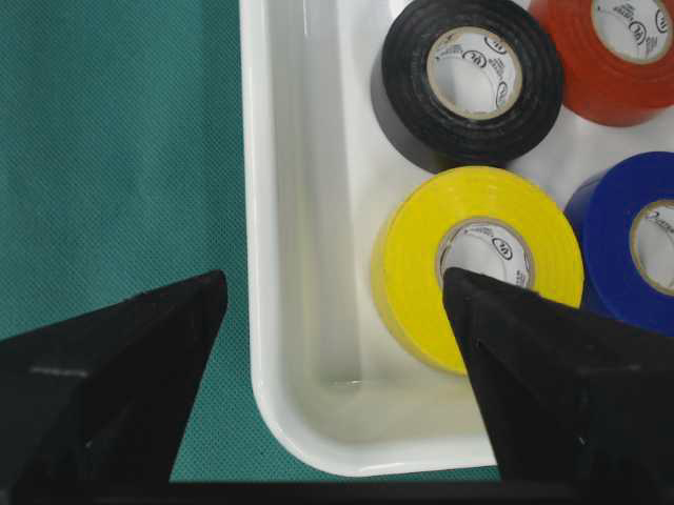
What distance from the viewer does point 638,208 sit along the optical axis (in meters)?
0.254

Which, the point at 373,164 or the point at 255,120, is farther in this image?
the point at 373,164

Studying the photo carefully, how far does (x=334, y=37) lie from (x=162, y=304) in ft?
0.576

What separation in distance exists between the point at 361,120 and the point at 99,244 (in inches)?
4.19

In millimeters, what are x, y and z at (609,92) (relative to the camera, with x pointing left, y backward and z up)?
(-107, -264, 66)

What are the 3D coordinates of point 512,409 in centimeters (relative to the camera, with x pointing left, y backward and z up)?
(-3.3, -12.4, -2.7)

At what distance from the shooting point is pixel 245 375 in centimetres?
23.6

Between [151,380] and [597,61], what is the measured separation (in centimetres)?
22.2

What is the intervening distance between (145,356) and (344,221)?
15.0cm

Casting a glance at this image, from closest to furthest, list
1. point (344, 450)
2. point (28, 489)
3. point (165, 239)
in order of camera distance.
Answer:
1. point (28, 489)
2. point (344, 450)
3. point (165, 239)

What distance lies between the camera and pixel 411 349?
0.238 meters

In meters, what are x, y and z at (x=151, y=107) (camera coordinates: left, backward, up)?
(0.066, -0.249, 0.056)

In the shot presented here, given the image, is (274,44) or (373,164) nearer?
(274,44)

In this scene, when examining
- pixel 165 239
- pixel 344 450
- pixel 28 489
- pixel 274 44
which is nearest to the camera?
pixel 28 489

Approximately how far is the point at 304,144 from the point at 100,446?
15.7cm

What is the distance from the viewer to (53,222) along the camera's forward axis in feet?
0.769

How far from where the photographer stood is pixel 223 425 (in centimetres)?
23.2

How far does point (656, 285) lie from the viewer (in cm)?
25.0

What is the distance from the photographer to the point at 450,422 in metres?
0.214

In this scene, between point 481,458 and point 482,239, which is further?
point 482,239

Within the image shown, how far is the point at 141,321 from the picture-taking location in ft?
0.366

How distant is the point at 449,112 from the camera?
0.247 m

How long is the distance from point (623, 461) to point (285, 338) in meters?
0.132
